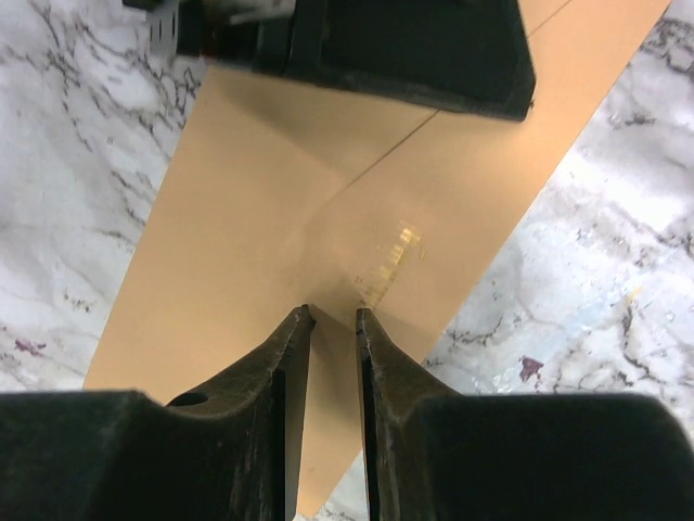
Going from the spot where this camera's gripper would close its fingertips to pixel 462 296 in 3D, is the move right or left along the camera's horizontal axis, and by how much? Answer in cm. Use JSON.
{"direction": "right", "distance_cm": 4.4}

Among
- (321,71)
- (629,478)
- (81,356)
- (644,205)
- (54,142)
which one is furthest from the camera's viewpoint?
(81,356)

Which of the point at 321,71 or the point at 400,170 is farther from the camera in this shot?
the point at 400,170

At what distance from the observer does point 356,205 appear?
142 millimetres

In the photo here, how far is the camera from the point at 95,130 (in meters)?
0.148

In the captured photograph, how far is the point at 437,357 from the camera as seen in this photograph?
0.502 ft

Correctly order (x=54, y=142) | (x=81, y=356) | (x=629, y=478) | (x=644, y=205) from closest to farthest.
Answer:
(x=629, y=478) < (x=644, y=205) < (x=54, y=142) < (x=81, y=356)

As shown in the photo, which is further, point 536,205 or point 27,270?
point 27,270

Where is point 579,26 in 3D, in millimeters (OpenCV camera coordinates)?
(65, -68, 120)

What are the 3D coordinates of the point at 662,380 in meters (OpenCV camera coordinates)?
(0.107, 0.040, 0.144)

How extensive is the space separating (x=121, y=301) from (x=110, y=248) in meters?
0.021

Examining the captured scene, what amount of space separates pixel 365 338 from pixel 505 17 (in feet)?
0.288

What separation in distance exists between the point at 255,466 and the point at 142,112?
0.125m

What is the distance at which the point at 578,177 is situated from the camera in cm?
13.1

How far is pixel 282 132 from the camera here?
139 millimetres

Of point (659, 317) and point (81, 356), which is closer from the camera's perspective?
point (659, 317)

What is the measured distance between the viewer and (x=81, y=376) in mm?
178

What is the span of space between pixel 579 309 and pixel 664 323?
0.090 feet

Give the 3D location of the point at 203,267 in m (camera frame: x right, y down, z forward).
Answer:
(-0.054, 0.001, 0.156)

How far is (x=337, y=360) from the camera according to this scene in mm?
158

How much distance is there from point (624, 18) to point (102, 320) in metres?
0.205

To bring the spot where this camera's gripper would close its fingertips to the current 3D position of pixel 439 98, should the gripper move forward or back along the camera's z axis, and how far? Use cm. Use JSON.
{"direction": "back", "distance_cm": 5.0}

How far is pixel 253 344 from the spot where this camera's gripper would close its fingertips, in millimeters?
35

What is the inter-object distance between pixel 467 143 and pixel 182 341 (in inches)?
4.99

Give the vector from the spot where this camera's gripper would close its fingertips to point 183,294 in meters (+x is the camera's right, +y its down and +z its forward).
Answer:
(-0.057, -0.008, 0.011)

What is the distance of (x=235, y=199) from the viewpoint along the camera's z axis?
14.7cm

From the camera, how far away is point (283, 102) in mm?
136
